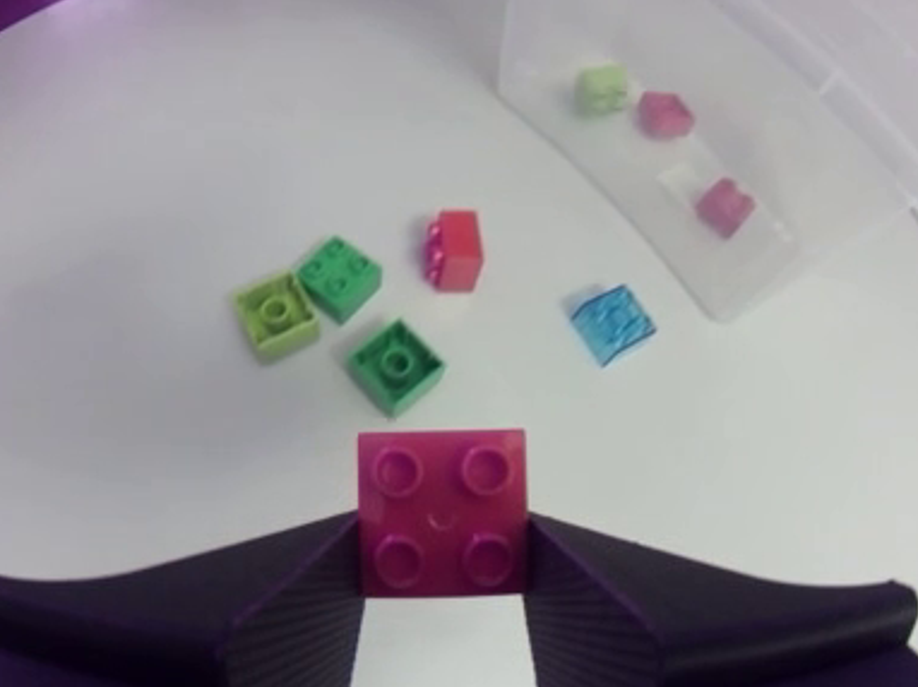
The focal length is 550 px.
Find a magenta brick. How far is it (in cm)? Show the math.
Pixel: (443, 498)
Endpoints: (358, 516), (526, 511)
Size in pixels = √((526 − 358)² + (516 − 511)²) = 168 px
Physical size ≈ 3.1 cm
Depth = focal length × physical size ÷ size in pixels = 550 × 3.1 ÷ 168 = 10.1 cm
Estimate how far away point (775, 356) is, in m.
0.30
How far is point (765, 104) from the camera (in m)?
0.19
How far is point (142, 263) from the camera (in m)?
0.27
